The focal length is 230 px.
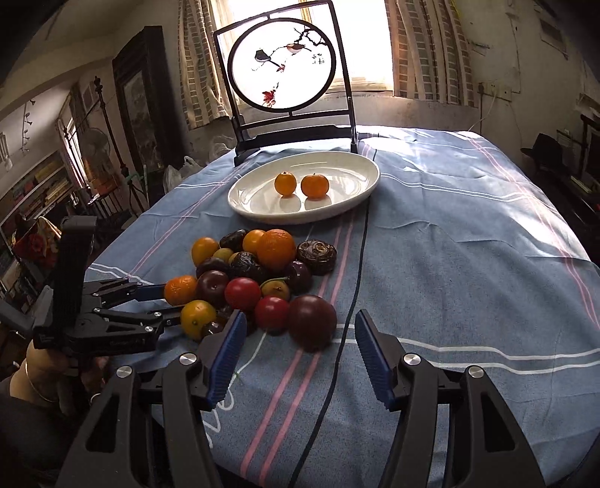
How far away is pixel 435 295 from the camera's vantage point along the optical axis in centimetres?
17.9

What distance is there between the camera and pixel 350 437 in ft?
0.350

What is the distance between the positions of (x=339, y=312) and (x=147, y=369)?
0.603 ft

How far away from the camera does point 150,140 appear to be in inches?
53.27

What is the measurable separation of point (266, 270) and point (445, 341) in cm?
17.5

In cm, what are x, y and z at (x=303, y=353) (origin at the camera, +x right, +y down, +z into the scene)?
(0.2, 7.6, 16.9)

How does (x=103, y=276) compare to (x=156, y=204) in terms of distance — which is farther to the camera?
(x=156, y=204)

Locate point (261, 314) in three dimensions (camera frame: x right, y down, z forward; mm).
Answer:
(-33, 48, 184)

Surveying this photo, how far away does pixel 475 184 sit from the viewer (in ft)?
1.071

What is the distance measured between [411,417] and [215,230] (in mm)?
354

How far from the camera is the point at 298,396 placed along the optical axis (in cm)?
13.8

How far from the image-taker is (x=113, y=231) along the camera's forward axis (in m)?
2.207

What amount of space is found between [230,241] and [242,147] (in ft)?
1.619

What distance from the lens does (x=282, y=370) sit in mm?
159

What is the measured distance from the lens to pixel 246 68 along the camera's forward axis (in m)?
0.476

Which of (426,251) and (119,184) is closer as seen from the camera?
(426,251)

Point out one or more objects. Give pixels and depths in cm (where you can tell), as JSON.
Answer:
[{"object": "dark plum", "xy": [312, 317], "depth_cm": 16.2}, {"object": "black cable", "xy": [338, 359]}, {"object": "blue tablecloth", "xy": [469, 244], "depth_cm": 21.9}]

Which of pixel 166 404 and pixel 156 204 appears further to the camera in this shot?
pixel 156 204
